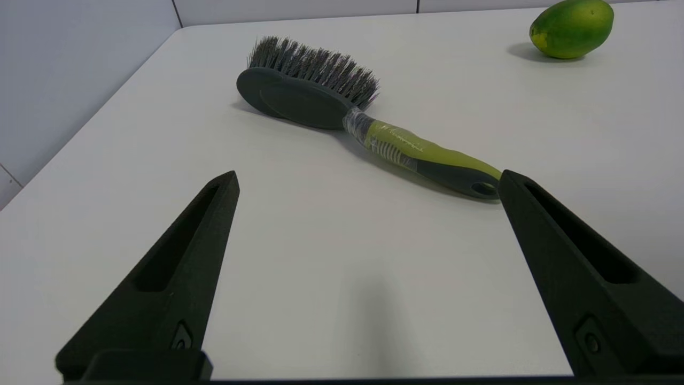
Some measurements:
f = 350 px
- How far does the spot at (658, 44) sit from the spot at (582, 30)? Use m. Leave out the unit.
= 0.155
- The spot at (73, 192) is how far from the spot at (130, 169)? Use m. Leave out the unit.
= 0.046
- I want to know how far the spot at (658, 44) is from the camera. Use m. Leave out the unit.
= 0.445
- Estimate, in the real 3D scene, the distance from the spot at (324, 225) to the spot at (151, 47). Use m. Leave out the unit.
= 0.440
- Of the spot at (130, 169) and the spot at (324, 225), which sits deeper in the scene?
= spot at (130, 169)
